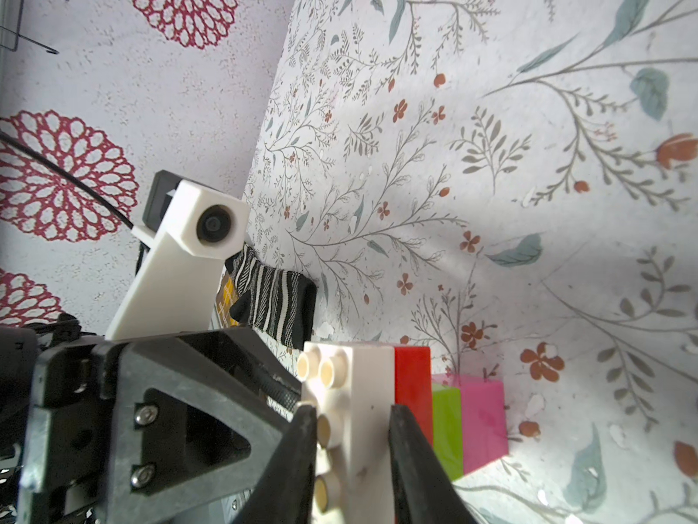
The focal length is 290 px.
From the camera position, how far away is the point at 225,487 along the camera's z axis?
4.09 inches

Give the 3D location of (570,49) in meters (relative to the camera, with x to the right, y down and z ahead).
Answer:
(0.112, -0.100, 0.144)

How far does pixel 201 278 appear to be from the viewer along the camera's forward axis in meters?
0.15

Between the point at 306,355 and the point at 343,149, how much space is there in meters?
0.25

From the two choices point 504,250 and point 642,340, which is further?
point 504,250

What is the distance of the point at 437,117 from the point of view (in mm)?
209

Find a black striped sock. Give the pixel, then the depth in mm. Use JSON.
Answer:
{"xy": [272, 294], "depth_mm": 378}

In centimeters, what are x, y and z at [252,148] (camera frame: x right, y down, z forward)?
(-21.2, -23.3, 64.1)

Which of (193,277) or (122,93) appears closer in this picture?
(193,277)

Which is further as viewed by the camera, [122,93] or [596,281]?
[122,93]

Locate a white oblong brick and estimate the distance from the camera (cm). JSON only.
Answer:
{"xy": [367, 399], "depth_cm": 9.0}

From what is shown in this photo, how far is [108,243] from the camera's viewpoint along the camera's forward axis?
580 mm

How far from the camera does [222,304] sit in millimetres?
563

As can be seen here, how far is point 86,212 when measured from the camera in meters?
0.55

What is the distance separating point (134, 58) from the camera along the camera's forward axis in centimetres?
49.6

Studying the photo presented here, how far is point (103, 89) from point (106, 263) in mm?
300

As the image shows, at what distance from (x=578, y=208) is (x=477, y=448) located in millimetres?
111

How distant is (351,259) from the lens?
268mm

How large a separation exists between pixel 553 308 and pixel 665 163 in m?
0.07
